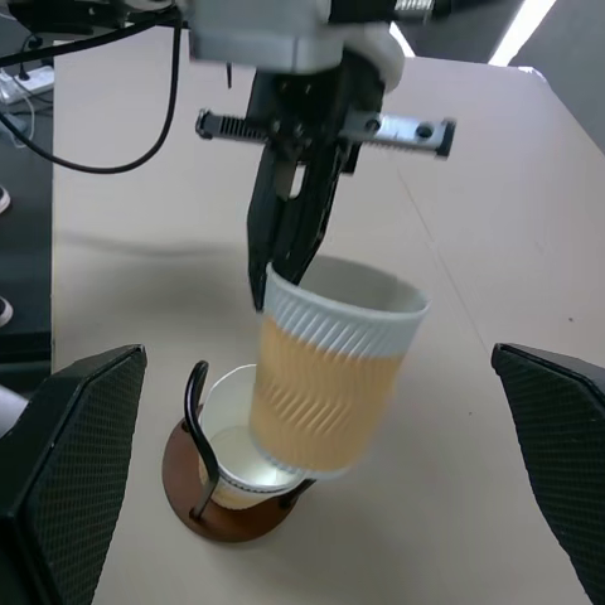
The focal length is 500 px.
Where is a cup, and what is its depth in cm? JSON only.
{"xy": [339, 330], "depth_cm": 18.7}
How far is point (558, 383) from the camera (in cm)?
8.2
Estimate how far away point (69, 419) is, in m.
0.07
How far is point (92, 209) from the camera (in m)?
0.47
